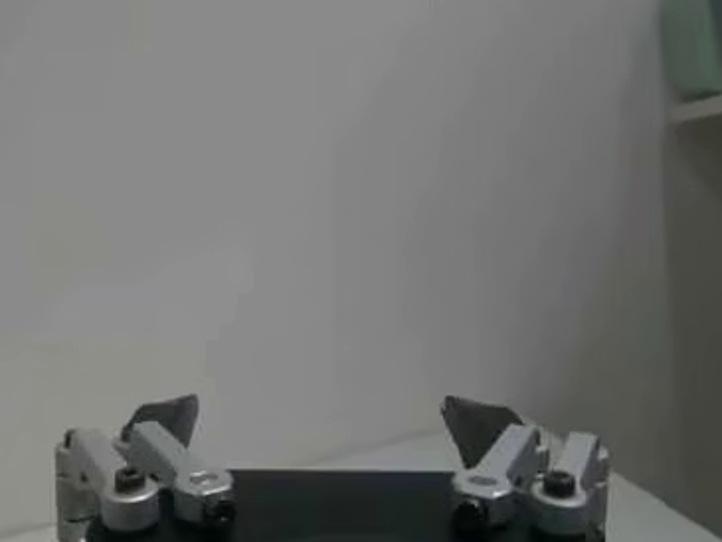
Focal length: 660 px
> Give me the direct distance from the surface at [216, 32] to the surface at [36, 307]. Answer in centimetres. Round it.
Roughly 31cm.
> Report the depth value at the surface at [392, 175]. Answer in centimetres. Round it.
I'd say 66cm.
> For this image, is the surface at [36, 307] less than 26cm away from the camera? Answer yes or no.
No.
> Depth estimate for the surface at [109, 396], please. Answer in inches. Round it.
It's about 24in away.
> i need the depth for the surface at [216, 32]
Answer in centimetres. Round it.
Estimated at 61cm.
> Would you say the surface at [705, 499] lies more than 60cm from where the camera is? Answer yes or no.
Yes.
